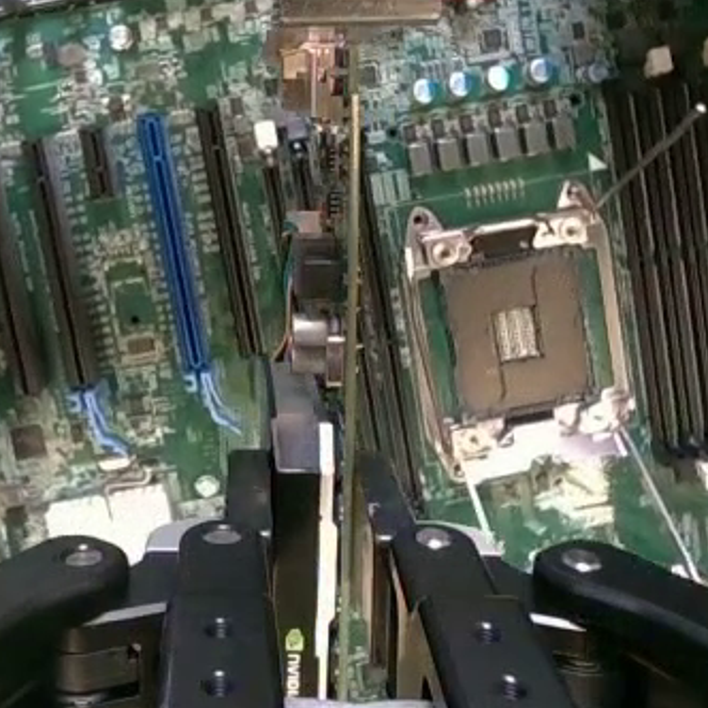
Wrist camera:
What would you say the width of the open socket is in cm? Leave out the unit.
7.6

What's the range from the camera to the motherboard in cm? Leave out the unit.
30.2

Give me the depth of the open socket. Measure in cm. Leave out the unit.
30.3

